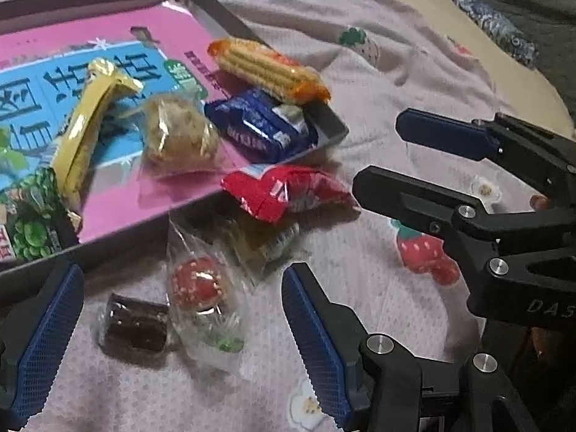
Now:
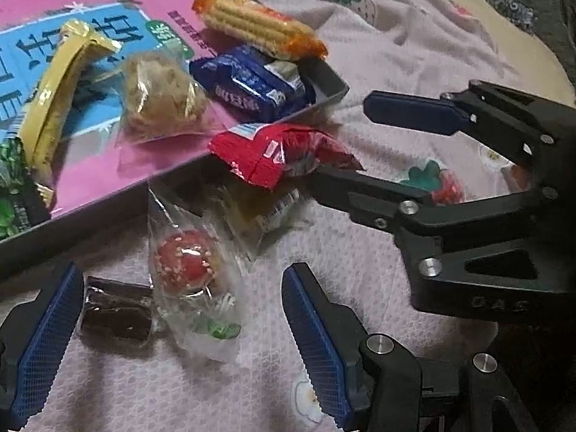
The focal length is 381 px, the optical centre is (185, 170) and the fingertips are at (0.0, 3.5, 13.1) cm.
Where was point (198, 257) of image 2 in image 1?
[210, 280]
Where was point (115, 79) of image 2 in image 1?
[137, 116]
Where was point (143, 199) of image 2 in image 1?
[162, 228]
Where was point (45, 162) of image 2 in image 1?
[74, 191]
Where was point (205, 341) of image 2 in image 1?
[213, 353]
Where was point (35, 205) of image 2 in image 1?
[65, 229]
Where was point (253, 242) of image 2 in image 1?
[257, 269]
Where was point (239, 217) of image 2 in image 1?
[245, 247]
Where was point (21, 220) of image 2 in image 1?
[52, 242]
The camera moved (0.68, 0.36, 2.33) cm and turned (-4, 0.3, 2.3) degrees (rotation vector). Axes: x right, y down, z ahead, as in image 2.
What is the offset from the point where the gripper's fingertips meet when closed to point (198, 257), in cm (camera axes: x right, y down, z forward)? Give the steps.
Match in image 1: (210, 280)
Lens distortion: small
Without the rotation = (210, 280) rotated by (4, -0.3, -2.3) degrees = (211, 251)
Parallax in x = 211 − 198 = 13 px
Pixels from centre = 211 − 185 = 26 px
Depth = (focal length × move right − pixels from centre × move ahead) / parallax = (381 × 0.68 − 26 × 2.33) / 13 = (259.08 − 60.58) / 13 = 198.5 / 13 = 15.3 cm
Right of the camera = (x − centre x) × depth / focal length = (198 − 185) × 15.3 / 381 = 0.5 cm
Down from the camera = (y − centre y) × depth / focal length = (257 − 170) × 15.3 / 381 = 3.5 cm
From the fingertips = (right, down, depth) − fingertips = (0.5, 3.5, 15.3) − (0.0, 3.5, 13.1) = (0.5, 0.0, 2.2) cm
Would the fingertips close on that exact spot? no
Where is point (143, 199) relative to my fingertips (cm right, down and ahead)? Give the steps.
Match in image 1: (162, 228)
Lens distortion: small
Without the rotation = (162, 228) rotated by (4, -0.3, -2.3) degrees = (162, 202)
Parallax in x = 162 − 143 = 19 px
Pixels from centre = 162 − 185 = -23 px
Depth = (focal length × move right − pixels from centre × move ahead) / parallax = (381 × 0.68 − (-23) × 2.33) / 19 = (259.08 − (-53.59)) / 19 = 312.67 / 19 = 16.5 cm
Right of the camera = (x − centre x) × depth / focal length = (143 − 185) × 16.5 / 381 = -1.8 cm
Down from the camera = (y − centre y) × depth / focal length = (199 − 170) × 16.5 / 381 = 1.3 cm
From the fingertips = (right, down, depth) − fingertips = (-1.8, 1.3, 16.5) − (0.0, 3.5, 13.1) = (-1.8, -2.2, 3.4) cm
Would the fingertips close on that exact spot? no
